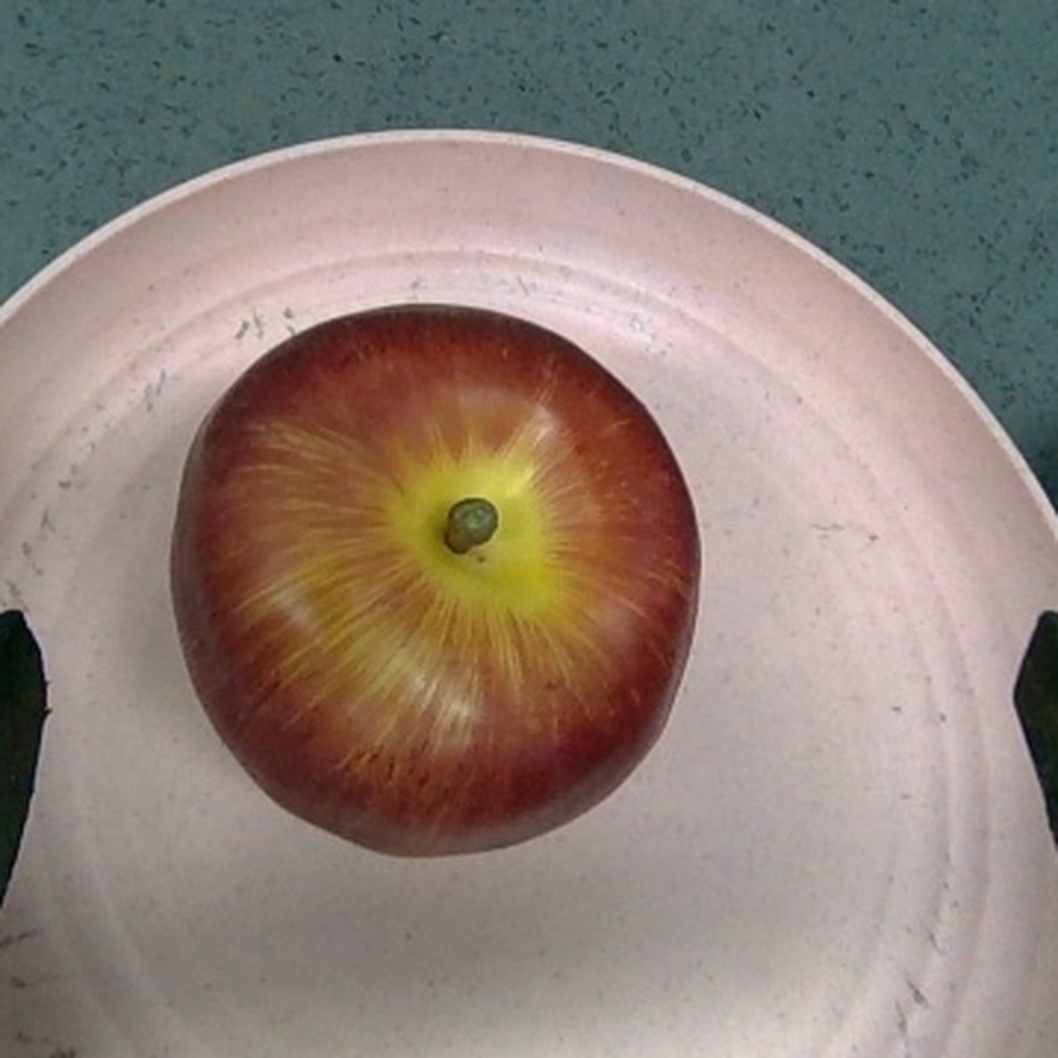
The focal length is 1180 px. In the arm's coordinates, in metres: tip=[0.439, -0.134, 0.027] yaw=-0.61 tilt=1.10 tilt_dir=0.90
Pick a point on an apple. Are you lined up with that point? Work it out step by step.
Apple: at (434, 540)
Spot straight below the gripper: (428, 824)
Error right in the image ≈ -0.002 m
Error up in the image ≈ 0.030 m
Image right, in the arm's axes = (cos(yaw), sin(yaw)) = (cos(-0.61), sin(-0.61)) = (0.820, -0.573)
Image up, in the arm's axes = (-sin(yaw), cos(yaw)) = (0.573, 0.820)
Move = error right * image right + error up * image up = -0.002 * (0.820, -0.573) + 0.030 * (0.573, 0.820) = (0.016, 0.026) m
New position = tip + move = (0.439, -0.134) + (0.016, 0.026) = (0.455, -0.108) m
Distance to move = sqrt(0.016^2 + 0.026^2) = 0.031 m
Lined up (within 0.02 m)? 0.031 >= 0.02, so no
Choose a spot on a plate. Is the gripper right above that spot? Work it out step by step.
Plate: at (808, 926)
Spot straight below the gripper: (428, 824)
Error right in the image ≈ 0.079 m
Error up in the image ≈ 0.002 m
Image right, in the arm's axes = (cos(yaw), sin(yaw)) = (cos(-0.61), sin(-0.61)) = (0.820, -0.573)
Image up, in the arm's axes = (-sin(yaw), cos(yaw)) = (0.573, 0.820)
Move = error right * image right + error up * image up = 0.079 * (0.820, -0.573) + 0.002 * (0.573, 0.820) = (0.066, -0.044) m
New position = tip + move = (0.439, -0.134) + (0.066, -0.044) = (0.505, -0.178) m
Distance to move = sqrt(0.066^2 + (-0.044)^2) = 0.079 m
Lined up (within 0.02 m)? 0.079 >= 0.02, so no
